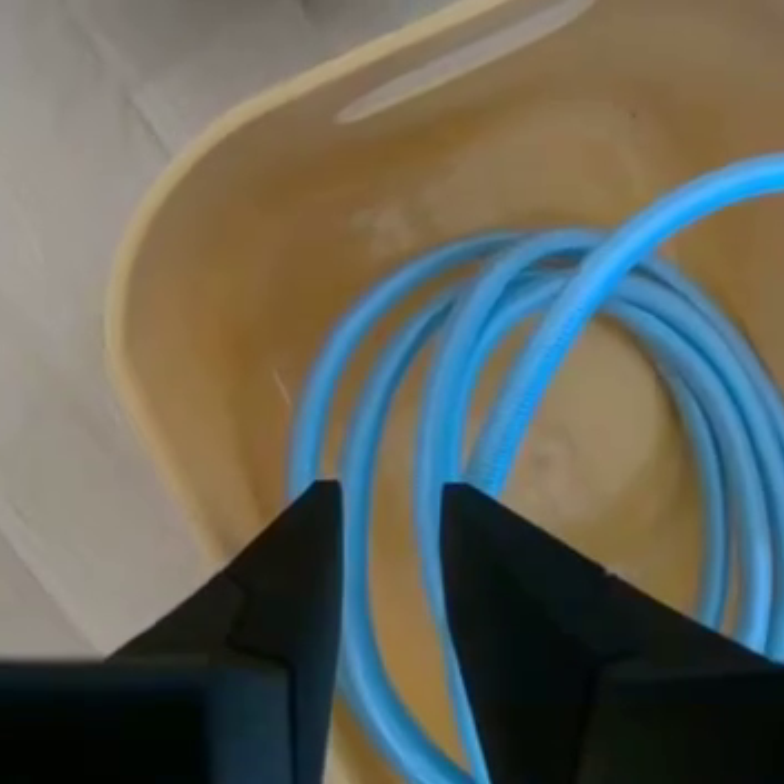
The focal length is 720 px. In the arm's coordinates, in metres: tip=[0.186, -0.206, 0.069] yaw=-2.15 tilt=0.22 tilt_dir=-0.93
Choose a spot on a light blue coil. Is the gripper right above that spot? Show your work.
Light blue coil: pixel (745, 467)
Where the gripper would land: (357, 432)
Gap right in the picture ≈ 0.102 m
Gap up in the picture ≈ -0.013 m
Picture right, in the arm's axes = (cos(yaw), sin(yaw)) = (cos(-2.15), sin(-2.15)) = (-0.547, -0.837)
Picture up, in the arm's axes = (-sin(yaw), cos(yaw)) = (0.837, -0.547)
Move = gap right × picture right + gap up × picture up = 0.102 × (-0.547, -0.837) + (-0.013) × (0.837, -0.547) = (-0.067, -0.078) m
Goal = tip + move = (0.186, -0.206) + (-0.067, -0.078) = (0.119, -0.284) m
Distance to move = √((-0.067)² + (-0.078)²) = 0.103 m
Lined up (within 0.02 m)? 0.103 ≥ 0.02, so no
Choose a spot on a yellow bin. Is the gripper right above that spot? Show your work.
Yellow bin: pixel (543, 105)
Where the gripper would land: (357, 432)
Gap right in the picture ≈ 0.047 m
Gap up in the picture ≈ 0.076 m
Picture right, in the arm's axes = (cos(yaw), sin(yaw)) = (cos(-2.15), sin(-2.15)) = (-0.547, -0.837)
Picture up, in the arm's axes = (-sin(yaw), cos(yaw)) = (0.837, -0.547)
Move = gap right × picture right + gap up × picture up = 0.047 × (-0.547, -0.837) + 0.076 × (0.837, -0.547) = (0.038, -0.081) m
Goal = tip + move = (0.186, -0.206) + (0.038, -0.081) = (0.224, -0.287) m
Distance to move = √(0.038² + (-0.081)²) = 0.089 m
Lined up (within 0.02 m)? 0.089 ≥ 0.02, so no
